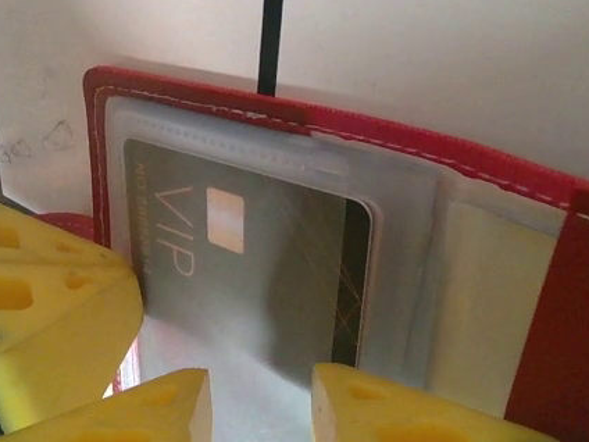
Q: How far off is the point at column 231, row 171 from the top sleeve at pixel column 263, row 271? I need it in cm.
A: 1.9
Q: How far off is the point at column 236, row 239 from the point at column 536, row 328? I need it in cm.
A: 5.2
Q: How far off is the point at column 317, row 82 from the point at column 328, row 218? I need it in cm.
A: 2.3
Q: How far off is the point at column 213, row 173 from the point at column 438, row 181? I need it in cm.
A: 4.1
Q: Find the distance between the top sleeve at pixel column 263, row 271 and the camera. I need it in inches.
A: 4.0
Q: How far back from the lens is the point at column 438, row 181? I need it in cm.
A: 8.2
